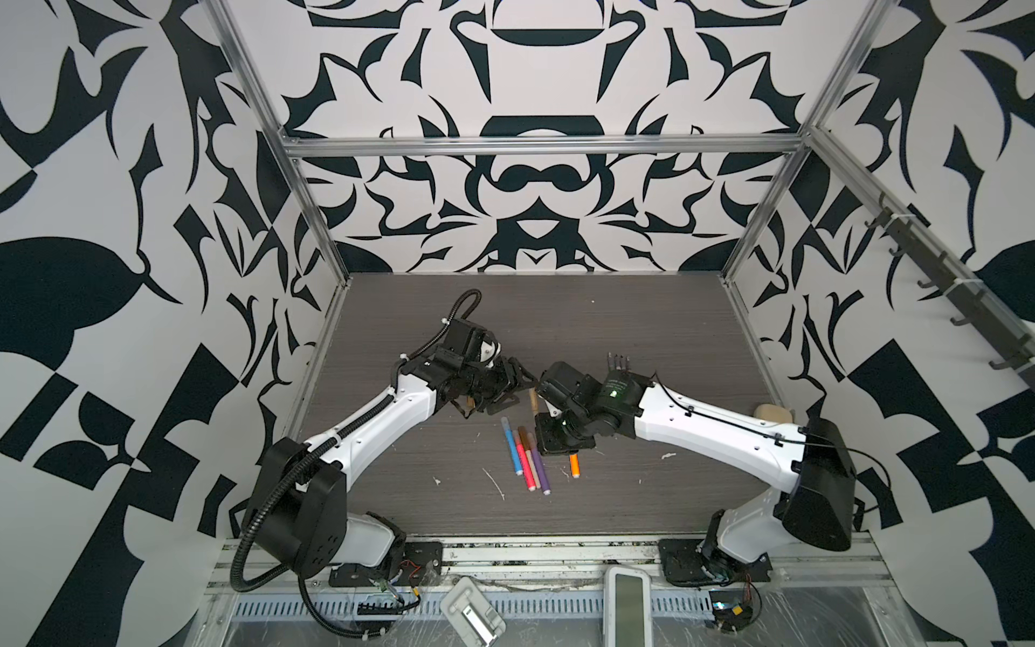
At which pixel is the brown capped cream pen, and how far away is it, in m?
(523, 431), 0.916 m
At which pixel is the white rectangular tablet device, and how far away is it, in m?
(627, 595), 0.682 m
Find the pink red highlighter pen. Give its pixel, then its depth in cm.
(528, 475), 84.8 cm
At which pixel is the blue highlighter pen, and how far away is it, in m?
(518, 469), 0.857 m
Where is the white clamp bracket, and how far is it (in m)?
(464, 604), 0.692 m
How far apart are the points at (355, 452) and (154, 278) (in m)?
0.46
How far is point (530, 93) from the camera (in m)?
0.88
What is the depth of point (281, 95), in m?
0.88
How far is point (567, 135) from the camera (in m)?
0.95
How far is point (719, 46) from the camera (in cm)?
81.1
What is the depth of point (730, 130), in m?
0.95
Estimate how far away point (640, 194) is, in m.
1.09
